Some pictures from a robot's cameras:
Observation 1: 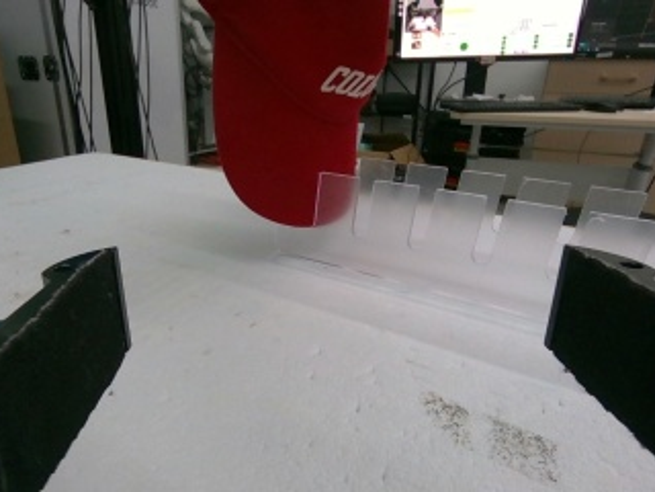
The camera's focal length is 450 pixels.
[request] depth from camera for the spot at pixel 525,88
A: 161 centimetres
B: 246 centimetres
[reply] B
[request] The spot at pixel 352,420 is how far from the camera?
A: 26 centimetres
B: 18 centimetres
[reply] B
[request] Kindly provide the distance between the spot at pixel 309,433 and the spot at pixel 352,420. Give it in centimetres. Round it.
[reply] 2 centimetres
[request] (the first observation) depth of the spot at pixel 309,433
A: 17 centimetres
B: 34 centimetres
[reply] A
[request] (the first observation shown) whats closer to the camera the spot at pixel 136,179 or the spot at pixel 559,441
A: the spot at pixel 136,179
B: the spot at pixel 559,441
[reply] B
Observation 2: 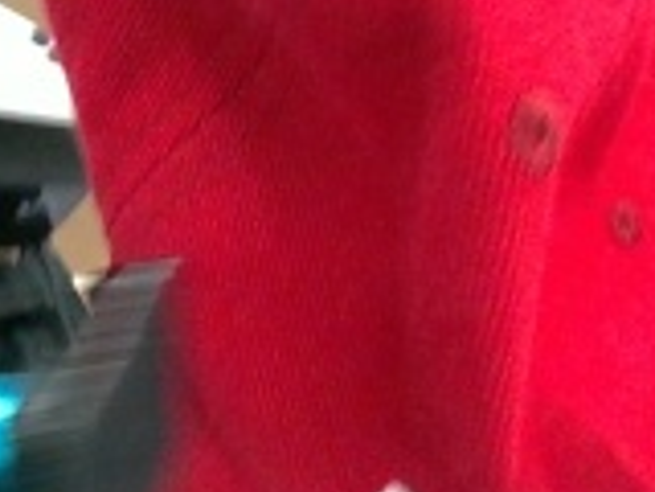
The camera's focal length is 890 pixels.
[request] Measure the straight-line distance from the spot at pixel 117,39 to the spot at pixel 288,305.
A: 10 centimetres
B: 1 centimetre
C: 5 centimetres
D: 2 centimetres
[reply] C
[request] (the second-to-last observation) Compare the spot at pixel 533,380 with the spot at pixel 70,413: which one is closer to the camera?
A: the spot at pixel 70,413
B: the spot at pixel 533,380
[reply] A
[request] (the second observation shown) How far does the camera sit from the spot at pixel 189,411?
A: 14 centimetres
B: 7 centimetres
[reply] A
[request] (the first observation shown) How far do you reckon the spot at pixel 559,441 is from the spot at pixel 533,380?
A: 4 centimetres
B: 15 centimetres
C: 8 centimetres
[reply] A
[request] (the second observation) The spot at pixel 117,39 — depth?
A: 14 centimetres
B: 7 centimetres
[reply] A
